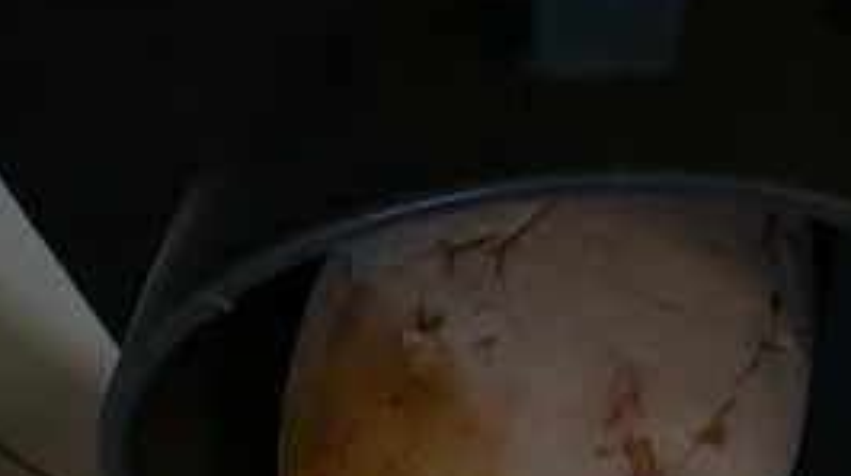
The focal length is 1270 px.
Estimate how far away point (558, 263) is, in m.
0.112
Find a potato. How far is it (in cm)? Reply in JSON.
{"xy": [548, 397], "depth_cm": 11.4}
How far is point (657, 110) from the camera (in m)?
0.084
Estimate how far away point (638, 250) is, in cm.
11.3
